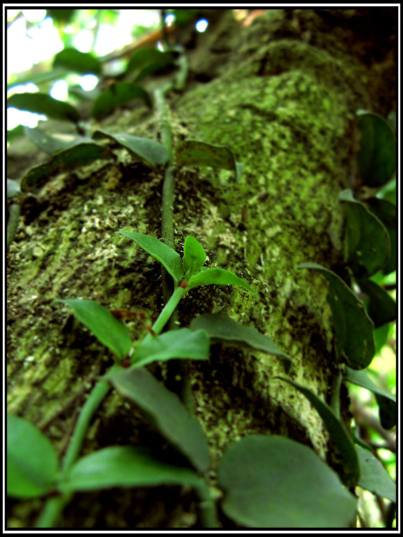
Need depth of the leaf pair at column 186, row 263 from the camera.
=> Approximately 21 centimetres.
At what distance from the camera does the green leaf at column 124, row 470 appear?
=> Approximately 14 centimetres.
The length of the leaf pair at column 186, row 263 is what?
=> Approximately 6 centimetres.
